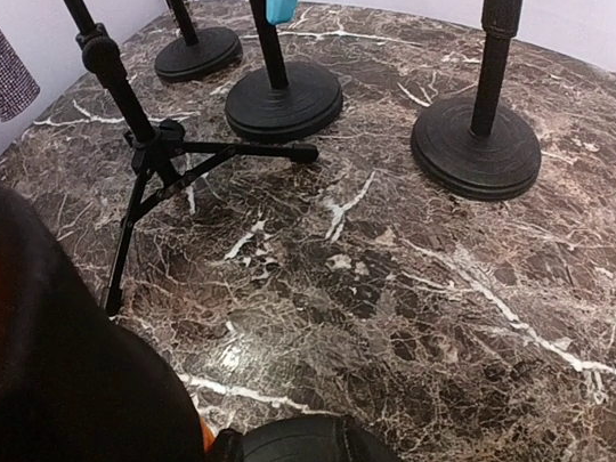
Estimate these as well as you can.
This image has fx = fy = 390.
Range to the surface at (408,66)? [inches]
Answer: 14.8 inches.
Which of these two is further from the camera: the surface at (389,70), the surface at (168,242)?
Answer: The surface at (389,70).
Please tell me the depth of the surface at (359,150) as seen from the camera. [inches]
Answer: 12.4 inches.
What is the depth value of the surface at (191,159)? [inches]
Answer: 13.2 inches.
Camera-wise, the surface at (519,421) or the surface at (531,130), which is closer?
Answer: The surface at (519,421).
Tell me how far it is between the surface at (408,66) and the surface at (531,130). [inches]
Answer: 5.9 inches.
